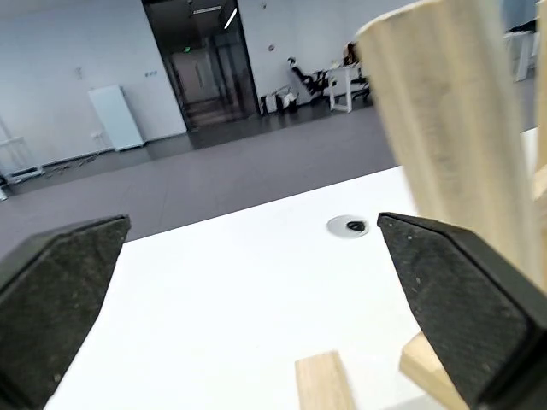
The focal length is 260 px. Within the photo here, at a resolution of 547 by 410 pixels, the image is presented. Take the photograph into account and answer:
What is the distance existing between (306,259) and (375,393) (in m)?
0.169

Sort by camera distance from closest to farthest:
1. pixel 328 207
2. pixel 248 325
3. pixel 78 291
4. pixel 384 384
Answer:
pixel 78 291
pixel 384 384
pixel 248 325
pixel 328 207

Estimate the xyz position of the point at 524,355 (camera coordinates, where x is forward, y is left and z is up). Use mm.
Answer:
(42, -42, -23)

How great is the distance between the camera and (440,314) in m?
0.066

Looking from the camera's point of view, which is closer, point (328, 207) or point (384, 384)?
point (384, 384)

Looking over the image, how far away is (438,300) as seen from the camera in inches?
2.60

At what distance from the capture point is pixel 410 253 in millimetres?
77

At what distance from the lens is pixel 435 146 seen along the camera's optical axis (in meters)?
0.099

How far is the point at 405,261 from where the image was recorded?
0.080 m

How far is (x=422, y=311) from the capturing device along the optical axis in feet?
0.241

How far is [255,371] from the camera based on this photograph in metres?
0.221

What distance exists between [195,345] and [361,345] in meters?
0.157

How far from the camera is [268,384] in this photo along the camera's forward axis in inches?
8.23

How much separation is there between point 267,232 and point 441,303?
1.140 ft

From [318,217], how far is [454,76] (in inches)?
13.39

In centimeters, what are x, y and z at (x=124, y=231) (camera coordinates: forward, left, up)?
(9.2, 5.2, -0.6)

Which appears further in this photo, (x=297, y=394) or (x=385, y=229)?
(x=297, y=394)

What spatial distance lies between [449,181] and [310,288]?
0.214 meters

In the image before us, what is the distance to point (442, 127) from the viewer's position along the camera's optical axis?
9.5cm

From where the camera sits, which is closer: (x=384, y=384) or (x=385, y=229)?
(x=385, y=229)

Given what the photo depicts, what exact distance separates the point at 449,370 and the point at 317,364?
0.563ft

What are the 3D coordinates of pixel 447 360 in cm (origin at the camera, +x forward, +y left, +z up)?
(6.4, -4.4, -3.6)

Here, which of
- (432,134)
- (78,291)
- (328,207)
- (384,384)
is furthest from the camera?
(328,207)
